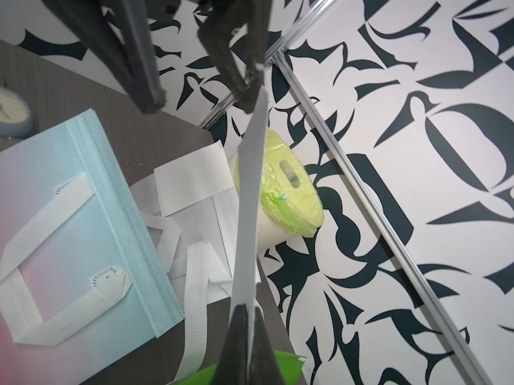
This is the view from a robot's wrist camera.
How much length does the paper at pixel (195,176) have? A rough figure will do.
approximately 13 centimeters

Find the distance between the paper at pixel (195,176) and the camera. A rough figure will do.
approximately 36 centimeters

